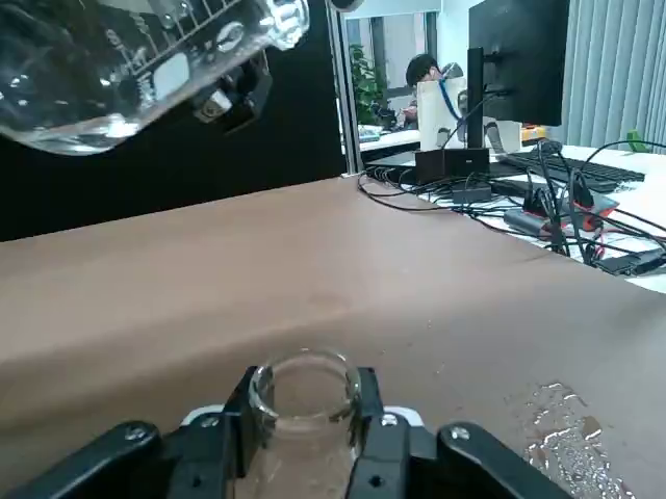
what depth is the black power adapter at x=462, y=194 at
89.8 cm, roughly.
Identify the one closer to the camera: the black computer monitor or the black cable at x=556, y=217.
It's the black cable.
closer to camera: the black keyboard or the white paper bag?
The black keyboard is nearer.
